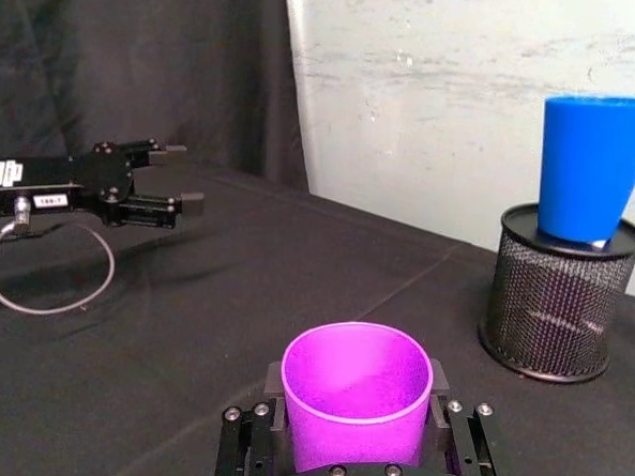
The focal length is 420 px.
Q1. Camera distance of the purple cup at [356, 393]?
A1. 6.7 inches

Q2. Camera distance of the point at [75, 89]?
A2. 28.1 inches

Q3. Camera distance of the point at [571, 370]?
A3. 10.7 inches

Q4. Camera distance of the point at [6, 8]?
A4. 24.7 inches

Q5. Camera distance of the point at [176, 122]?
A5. 31.9 inches

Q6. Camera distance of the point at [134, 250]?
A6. 18.8 inches

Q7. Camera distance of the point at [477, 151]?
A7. 28.5 inches

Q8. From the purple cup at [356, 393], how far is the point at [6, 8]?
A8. 30.4 inches

